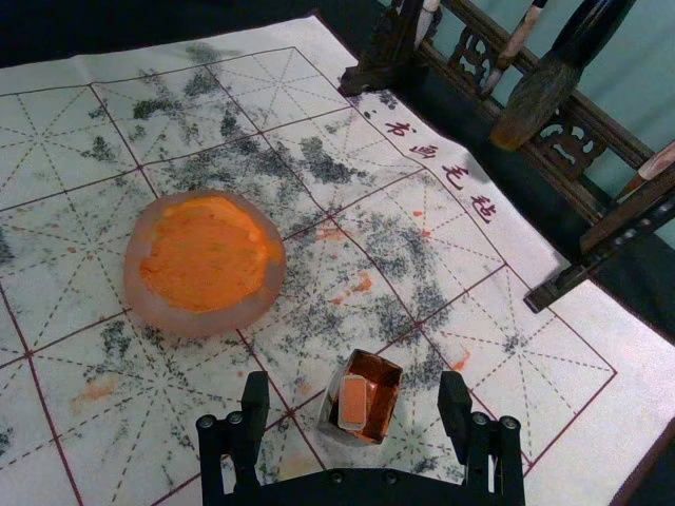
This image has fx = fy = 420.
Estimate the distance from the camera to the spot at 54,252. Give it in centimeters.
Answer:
It's about 25 centimetres away.
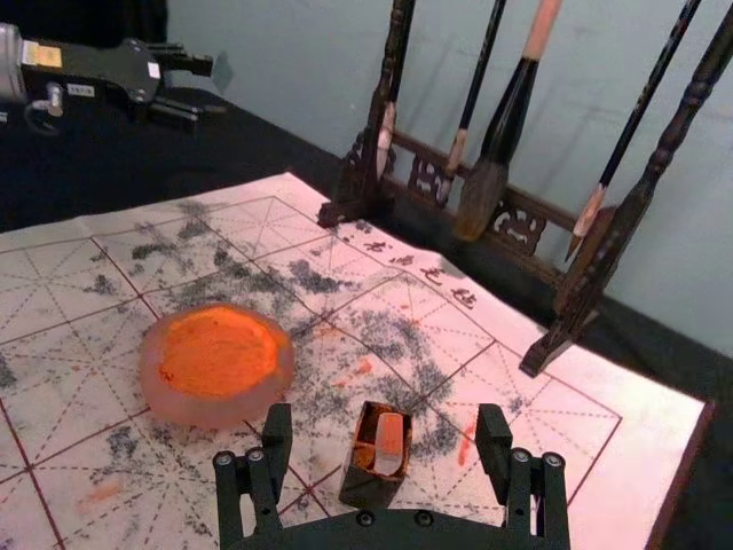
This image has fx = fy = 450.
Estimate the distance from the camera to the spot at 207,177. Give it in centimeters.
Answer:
It's about 53 centimetres away.
